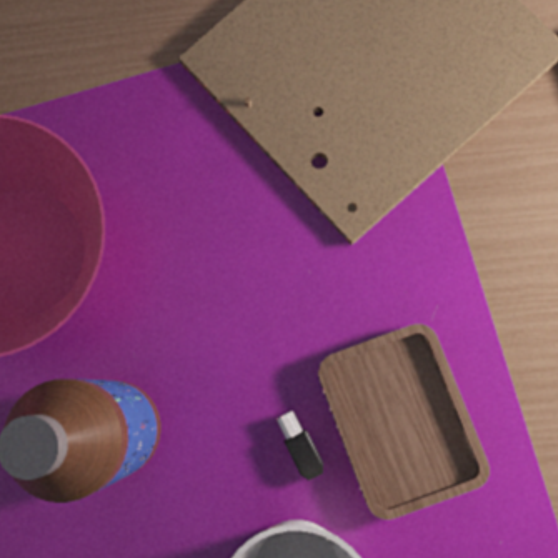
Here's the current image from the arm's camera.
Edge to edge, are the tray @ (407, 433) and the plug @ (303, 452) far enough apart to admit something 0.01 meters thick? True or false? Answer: True
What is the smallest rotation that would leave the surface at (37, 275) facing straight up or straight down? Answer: 0°
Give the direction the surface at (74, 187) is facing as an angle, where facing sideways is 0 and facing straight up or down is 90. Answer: 27°
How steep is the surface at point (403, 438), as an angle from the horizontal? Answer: 0°
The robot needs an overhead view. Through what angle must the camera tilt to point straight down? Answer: 9°
